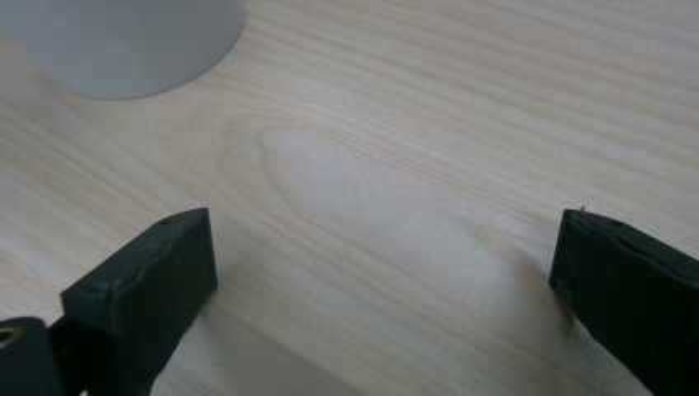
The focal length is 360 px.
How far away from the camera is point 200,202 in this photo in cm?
11.0

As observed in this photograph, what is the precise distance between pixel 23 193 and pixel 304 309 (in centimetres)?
9.7

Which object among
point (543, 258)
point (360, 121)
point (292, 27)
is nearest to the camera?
point (543, 258)

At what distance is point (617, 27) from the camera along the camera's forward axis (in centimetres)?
14.5

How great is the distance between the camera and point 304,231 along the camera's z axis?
0.346 feet

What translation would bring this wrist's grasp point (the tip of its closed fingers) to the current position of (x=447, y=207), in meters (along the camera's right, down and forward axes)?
(0.021, -0.004, -0.003)

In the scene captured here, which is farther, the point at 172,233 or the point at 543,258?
the point at 543,258

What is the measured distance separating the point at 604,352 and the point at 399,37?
125 mm

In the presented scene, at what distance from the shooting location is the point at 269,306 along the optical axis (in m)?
0.096

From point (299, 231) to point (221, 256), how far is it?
0.91 inches

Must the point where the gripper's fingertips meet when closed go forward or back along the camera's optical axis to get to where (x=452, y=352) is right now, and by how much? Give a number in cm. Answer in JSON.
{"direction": "back", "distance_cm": 2.2}

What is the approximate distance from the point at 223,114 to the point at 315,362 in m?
0.087

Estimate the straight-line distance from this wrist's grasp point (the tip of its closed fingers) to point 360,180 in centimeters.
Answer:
1.3

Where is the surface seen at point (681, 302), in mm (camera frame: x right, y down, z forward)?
(53, 17, 56)

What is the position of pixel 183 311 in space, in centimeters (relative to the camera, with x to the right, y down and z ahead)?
(-3.3, 2.2, 7.1)

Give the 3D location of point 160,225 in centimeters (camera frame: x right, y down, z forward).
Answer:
(-3.8, 0.6, 7.2)

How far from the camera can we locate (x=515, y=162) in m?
0.116

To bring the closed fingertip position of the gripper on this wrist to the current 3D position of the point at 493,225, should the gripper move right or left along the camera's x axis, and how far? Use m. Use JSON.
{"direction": "right", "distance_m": 0.034}

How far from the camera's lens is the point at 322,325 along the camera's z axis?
0.307ft

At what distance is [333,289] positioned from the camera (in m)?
0.098

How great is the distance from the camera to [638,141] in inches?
4.70

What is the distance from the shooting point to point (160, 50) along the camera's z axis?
0.116 metres

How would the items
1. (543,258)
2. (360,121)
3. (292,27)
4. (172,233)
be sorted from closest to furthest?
1. (172,233)
2. (543,258)
3. (360,121)
4. (292,27)

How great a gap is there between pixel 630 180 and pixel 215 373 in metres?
0.134

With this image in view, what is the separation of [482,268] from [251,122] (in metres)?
0.088

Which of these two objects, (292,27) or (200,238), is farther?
(292,27)
